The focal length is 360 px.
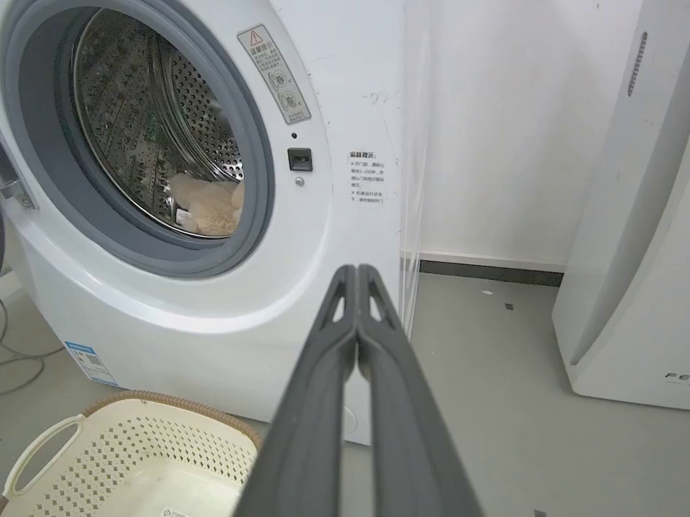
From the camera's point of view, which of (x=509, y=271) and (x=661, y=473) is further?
(x=509, y=271)

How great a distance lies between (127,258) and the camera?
1.618ft

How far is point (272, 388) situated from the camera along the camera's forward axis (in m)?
0.543

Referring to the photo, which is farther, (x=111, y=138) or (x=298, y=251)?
(x=111, y=138)

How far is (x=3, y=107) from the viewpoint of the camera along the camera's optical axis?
1.340 feet

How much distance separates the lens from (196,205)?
582 millimetres

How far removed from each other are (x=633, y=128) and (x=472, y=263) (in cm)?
50.6

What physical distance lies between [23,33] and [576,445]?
0.922m

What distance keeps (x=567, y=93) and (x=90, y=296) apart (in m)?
0.900

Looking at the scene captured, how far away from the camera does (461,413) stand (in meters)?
0.636

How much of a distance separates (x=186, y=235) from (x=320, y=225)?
0.294 metres

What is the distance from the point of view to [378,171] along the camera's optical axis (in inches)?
12.06

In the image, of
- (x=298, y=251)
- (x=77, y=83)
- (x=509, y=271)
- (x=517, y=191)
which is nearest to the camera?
(x=298, y=251)

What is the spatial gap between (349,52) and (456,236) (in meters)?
0.698

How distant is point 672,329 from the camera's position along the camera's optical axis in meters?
0.489

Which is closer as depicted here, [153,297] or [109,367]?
[153,297]

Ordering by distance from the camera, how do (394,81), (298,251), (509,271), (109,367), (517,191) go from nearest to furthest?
(394,81), (298,251), (109,367), (517,191), (509,271)

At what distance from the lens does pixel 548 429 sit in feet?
1.958

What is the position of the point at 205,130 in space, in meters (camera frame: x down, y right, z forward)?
(-0.245, -0.266, 0.671)

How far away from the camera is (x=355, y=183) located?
318 mm

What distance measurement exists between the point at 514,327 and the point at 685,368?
30.9 centimetres

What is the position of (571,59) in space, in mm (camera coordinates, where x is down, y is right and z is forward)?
(-362, 411, 620)

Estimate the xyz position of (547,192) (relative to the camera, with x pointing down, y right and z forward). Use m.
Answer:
(-0.147, 0.447, 0.767)
